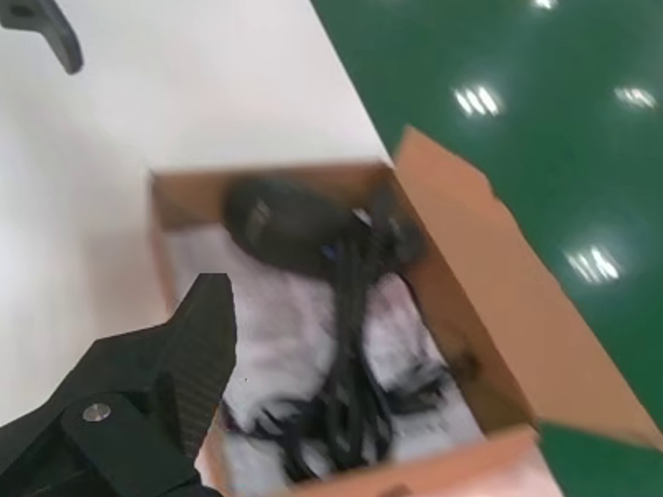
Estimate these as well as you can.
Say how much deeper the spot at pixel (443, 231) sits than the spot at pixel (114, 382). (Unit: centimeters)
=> 39.3 cm
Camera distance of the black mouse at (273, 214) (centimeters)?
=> 47.7 cm
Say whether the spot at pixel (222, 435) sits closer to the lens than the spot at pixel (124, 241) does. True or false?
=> True
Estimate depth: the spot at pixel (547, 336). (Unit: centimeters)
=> 47.4 cm
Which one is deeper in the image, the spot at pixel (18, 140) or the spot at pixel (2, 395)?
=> The spot at pixel (18, 140)
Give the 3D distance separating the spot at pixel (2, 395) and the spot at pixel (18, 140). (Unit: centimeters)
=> 21.4 cm
